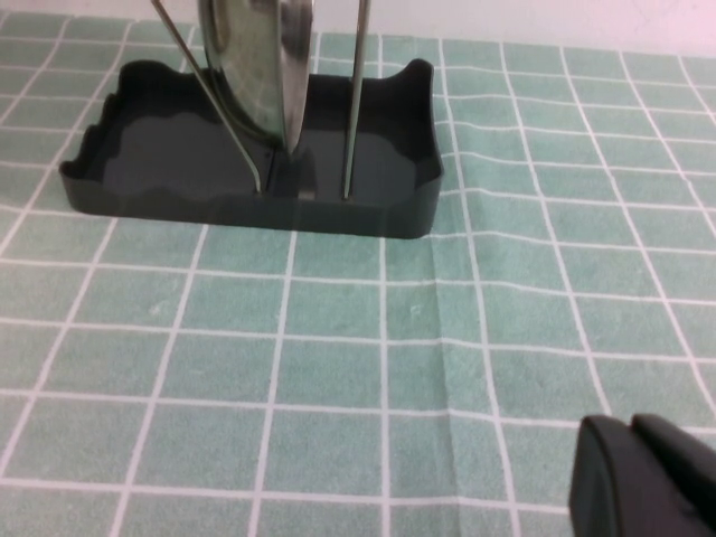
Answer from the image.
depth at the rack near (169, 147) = 41.8 cm
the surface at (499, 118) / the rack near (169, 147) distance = 22.0 cm
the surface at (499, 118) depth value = 46.6 cm
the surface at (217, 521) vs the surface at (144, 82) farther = the surface at (144, 82)
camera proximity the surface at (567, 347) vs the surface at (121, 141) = the surface at (567, 347)
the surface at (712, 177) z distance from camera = 43.5 cm
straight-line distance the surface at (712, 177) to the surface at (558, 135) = 9.8 cm
